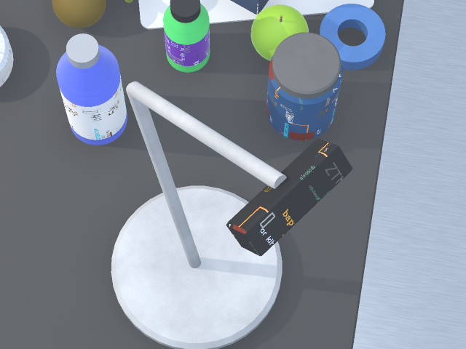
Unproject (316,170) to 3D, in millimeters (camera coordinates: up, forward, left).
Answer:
(3, 876, -56)

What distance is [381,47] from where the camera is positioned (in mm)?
1370

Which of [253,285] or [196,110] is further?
[196,110]

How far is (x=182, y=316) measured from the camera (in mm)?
1263

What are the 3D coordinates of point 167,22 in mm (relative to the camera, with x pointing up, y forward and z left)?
(153, 1303, 65)

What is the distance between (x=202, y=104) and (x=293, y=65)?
0.485 ft

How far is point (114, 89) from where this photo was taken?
1252 mm

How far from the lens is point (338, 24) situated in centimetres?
137.6

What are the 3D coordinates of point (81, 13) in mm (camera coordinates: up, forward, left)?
(167, 1350, 158)

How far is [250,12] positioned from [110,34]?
5.97 inches

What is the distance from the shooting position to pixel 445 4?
216.2 cm

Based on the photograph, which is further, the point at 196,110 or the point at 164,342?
the point at 196,110

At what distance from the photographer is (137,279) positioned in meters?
1.276

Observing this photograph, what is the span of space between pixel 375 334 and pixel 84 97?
34.06 inches

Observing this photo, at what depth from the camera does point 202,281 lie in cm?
127.5

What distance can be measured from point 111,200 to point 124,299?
113 mm

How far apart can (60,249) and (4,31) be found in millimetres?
239

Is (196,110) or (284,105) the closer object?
(284,105)

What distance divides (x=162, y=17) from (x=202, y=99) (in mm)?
105

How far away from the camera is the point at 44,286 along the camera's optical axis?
4.237 ft

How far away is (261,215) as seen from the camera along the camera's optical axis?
2.832 feet
